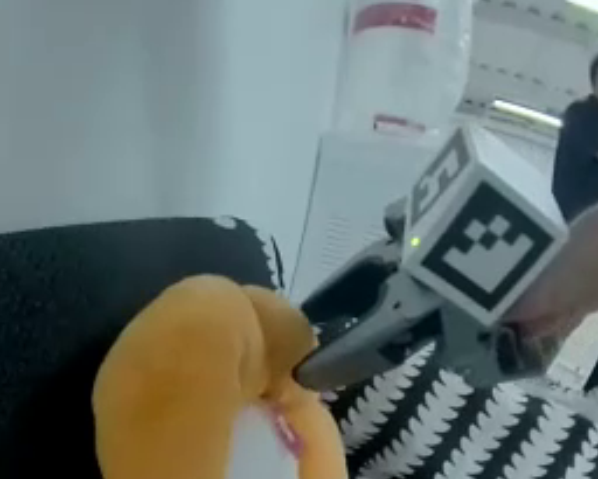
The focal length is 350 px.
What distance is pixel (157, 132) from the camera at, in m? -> 0.300
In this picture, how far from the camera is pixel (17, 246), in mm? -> 156
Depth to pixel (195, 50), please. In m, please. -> 0.332
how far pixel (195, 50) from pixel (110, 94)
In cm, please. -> 12.3
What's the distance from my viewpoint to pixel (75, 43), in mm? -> 204
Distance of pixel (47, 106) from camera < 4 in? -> No
